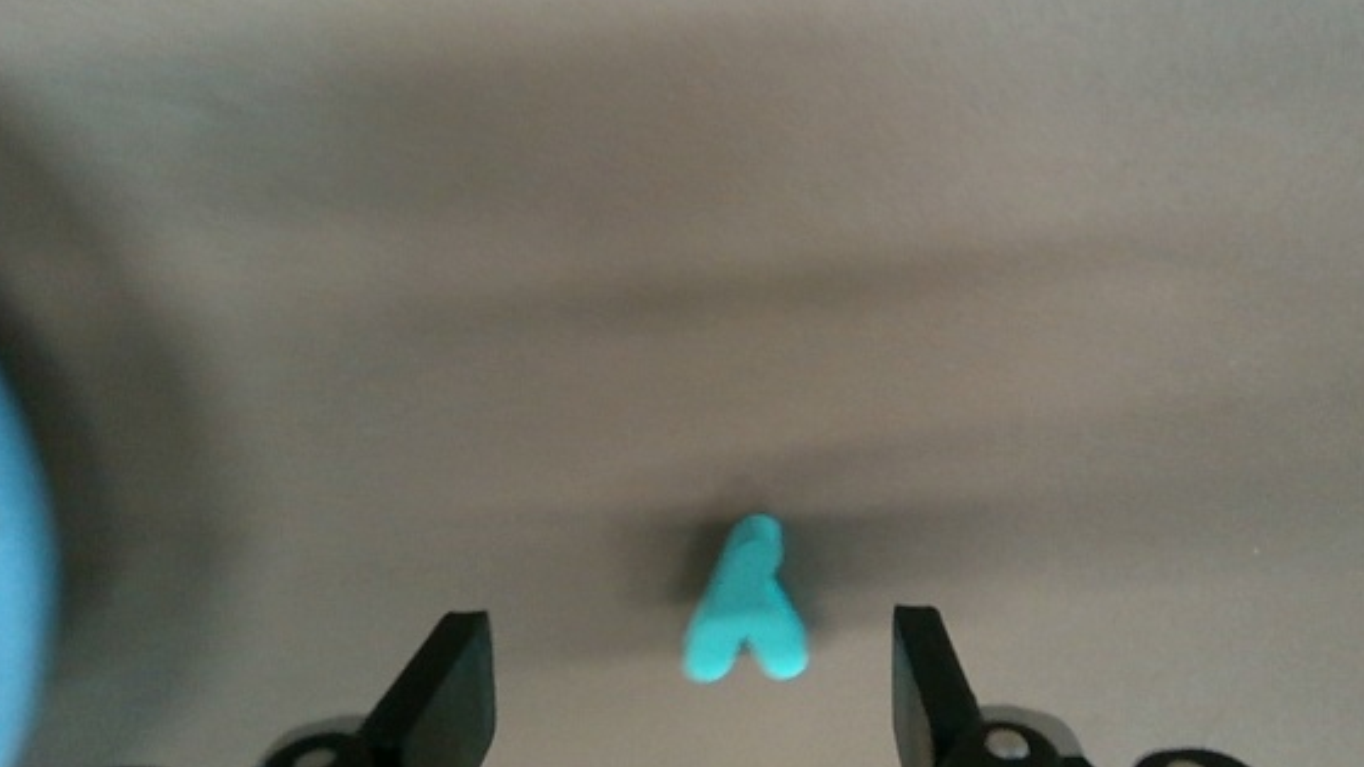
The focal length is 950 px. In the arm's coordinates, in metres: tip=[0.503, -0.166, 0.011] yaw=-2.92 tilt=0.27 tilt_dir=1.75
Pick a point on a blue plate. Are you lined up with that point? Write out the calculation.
Blue plate: at (10, 553)
Going straight down, the gripper lands at: (698, 595)
Gap right in the picture ≈ -0.114 m
Gap up in the picture ≈ 0.022 m
Picture right, in the arm's axes = (cos(yaw), sin(yaw)) = (cos(-2.92), sin(-2.92)) = (-0.976, -0.220)
Picture up, in the arm's axes = (-sin(yaw), cos(yaw)) = (0.220, -0.976)
Move = gap right × picture right + gap up × picture up = -0.114 × (-0.976, -0.220) + 0.022 × (0.220, -0.976) = (0.116, 0.004) m
Target = tip + move = (0.503, -0.166) + (0.116, 0.004) = (0.619, -0.162) m
Length of the move = √(0.116² + 0.004²) = 0.116 m
Lined up (within 0.02 m)? 0.116 ≥ 0.02, so no
